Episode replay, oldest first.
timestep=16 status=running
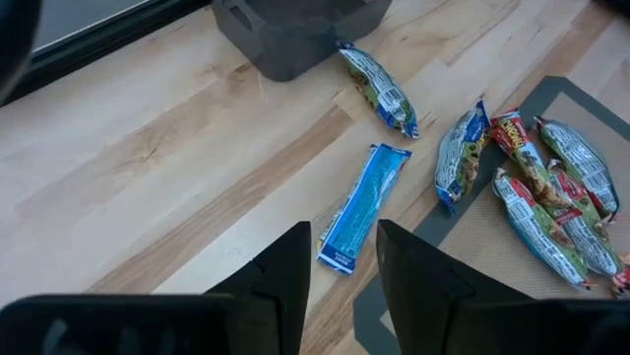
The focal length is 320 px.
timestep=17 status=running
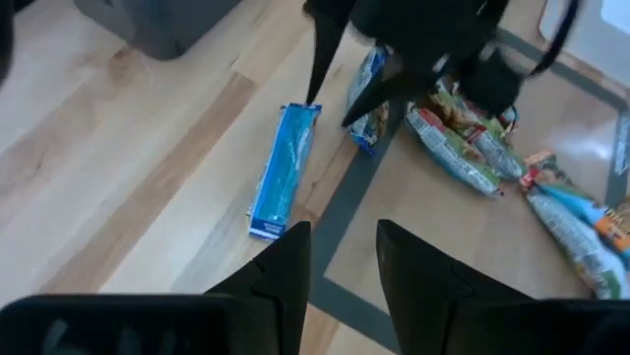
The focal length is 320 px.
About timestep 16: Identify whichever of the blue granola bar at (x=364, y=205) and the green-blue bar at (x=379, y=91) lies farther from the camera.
The green-blue bar is farther.
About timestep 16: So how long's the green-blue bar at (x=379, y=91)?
Maybe 13.7cm.
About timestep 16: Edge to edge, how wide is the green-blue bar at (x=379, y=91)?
Just about 3.4cm.
